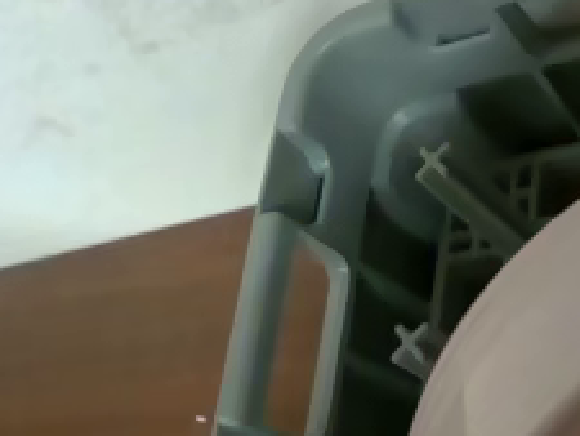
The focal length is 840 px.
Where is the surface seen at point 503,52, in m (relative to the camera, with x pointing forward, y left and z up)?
(0.256, -0.067, 0.051)

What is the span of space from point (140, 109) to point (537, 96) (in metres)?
0.172

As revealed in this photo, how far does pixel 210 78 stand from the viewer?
33.4 centimetres

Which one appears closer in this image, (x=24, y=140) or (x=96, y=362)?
(x=24, y=140)

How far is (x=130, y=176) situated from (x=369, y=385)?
199 mm

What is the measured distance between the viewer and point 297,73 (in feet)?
0.929

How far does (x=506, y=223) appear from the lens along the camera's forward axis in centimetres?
27.6

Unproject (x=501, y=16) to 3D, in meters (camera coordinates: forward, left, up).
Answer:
(0.245, -0.063, 0.059)

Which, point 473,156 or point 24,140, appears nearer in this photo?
point 473,156

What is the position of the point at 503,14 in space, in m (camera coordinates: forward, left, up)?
(0.245, -0.064, 0.060)

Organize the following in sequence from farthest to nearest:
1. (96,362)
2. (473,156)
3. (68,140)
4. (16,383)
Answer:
1. (16,383)
2. (96,362)
3. (68,140)
4. (473,156)

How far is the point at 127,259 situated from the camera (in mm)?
487

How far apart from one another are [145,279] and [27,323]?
4.25 inches

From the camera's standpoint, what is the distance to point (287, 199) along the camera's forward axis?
271mm

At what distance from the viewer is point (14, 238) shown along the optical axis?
0.523 meters

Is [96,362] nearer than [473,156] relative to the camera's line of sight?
No

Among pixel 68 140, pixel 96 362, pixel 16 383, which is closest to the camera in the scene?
pixel 68 140

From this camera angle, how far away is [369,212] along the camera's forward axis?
0.946 ft

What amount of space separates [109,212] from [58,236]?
2.23 inches

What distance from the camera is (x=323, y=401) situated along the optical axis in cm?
26.0

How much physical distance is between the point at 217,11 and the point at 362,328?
0.391 feet

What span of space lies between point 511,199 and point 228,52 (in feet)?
0.385

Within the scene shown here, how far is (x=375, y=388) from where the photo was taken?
0.903 ft
